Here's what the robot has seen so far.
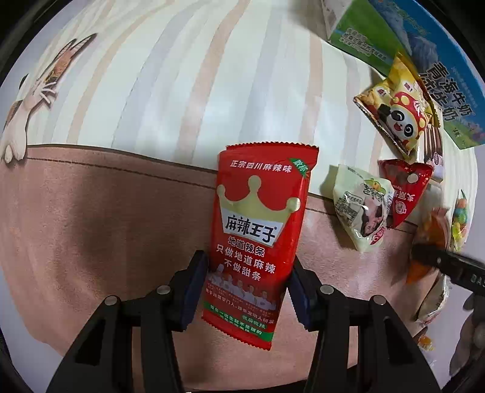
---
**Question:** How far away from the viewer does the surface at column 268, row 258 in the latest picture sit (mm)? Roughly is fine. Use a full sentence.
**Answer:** The range from the camera to the surface at column 268, row 258 in the latest picture is 91 mm.

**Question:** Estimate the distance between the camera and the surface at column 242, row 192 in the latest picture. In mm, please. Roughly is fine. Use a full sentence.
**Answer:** The camera is separated from the surface at column 242, row 192 in the latest picture by 98 mm.

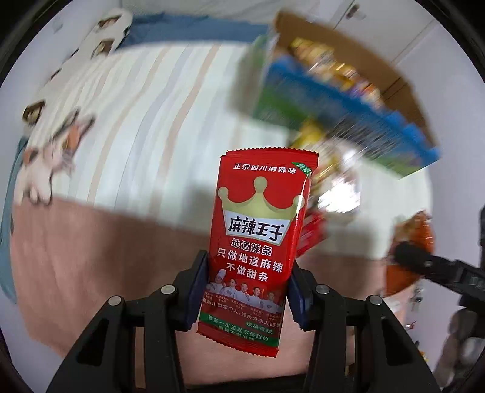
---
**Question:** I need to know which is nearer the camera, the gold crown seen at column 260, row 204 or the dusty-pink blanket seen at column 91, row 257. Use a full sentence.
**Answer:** In this photo, of the gold crown seen at column 260, row 204 and the dusty-pink blanket seen at column 91, row 257, the one closer to the camera is the gold crown.

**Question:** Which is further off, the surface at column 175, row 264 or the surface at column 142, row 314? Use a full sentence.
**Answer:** Between the surface at column 175, row 264 and the surface at column 142, row 314, the object deeper in the scene is the surface at column 175, row 264.

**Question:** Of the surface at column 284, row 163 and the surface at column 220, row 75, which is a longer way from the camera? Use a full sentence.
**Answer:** Depth comparison of the surface at column 284, row 163 and the surface at column 220, row 75: the farther is the surface at column 220, row 75.

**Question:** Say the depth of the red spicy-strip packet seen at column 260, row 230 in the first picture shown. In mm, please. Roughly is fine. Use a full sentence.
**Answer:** The red spicy-strip packet seen at column 260, row 230 in the first picture shown has a depth from the camera of 93 mm.

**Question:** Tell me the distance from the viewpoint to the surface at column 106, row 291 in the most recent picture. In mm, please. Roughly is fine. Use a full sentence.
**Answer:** The depth of the surface at column 106, row 291 in the most recent picture is 180 mm.

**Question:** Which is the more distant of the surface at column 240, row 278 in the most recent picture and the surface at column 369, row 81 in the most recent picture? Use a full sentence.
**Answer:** Comparing the surface at column 240, row 278 in the most recent picture with the surface at column 369, row 81 in the most recent picture, the object at greater depth is the surface at column 369, row 81 in the most recent picture.

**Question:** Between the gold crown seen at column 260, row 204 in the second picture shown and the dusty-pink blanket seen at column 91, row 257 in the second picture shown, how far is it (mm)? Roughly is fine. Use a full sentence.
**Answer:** The estimated distance from the gold crown seen at column 260, row 204 in the second picture shown to the dusty-pink blanket seen at column 91, row 257 in the second picture shown is 247 mm.

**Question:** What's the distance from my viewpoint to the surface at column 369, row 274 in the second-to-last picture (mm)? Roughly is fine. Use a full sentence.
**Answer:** In camera coordinates, the surface at column 369, row 274 in the second-to-last picture has a depth of 149 mm.

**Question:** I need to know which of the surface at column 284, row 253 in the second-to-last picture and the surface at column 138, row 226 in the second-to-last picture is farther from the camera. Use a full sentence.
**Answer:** Measured from the camera, the farther of the surface at column 284, row 253 in the second-to-last picture and the surface at column 138, row 226 in the second-to-last picture is the surface at column 138, row 226 in the second-to-last picture.

